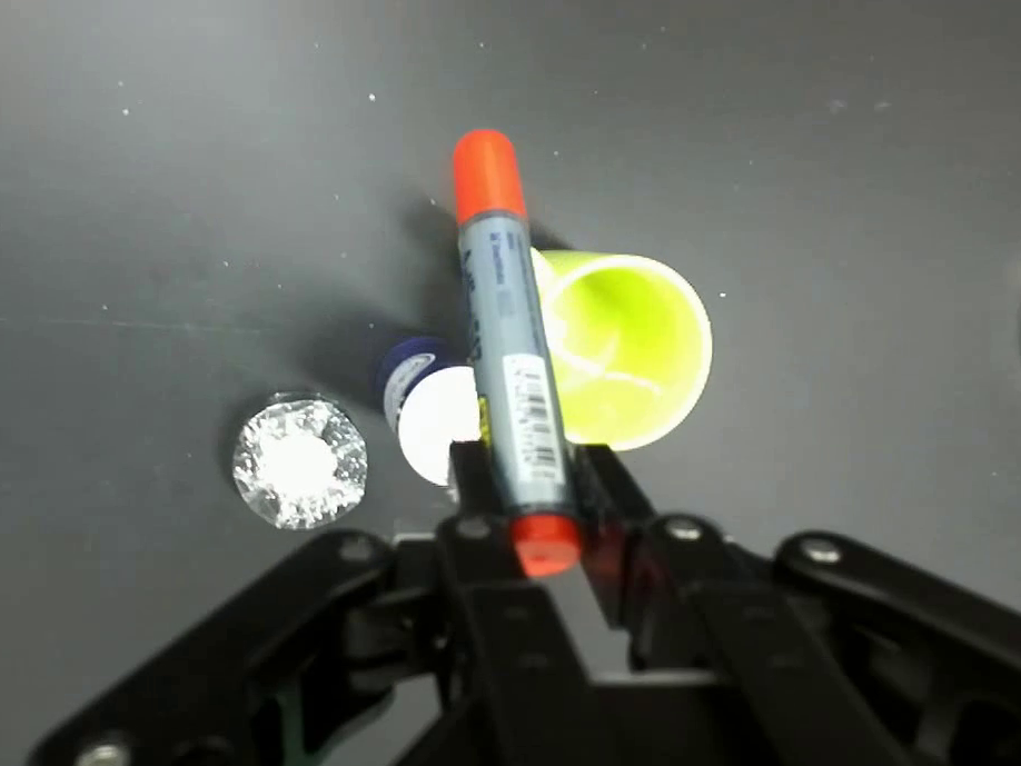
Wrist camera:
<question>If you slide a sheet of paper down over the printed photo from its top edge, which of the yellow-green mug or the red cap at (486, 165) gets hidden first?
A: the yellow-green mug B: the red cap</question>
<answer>B</answer>
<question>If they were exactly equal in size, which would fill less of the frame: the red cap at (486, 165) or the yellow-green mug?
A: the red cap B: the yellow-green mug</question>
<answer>B</answer>
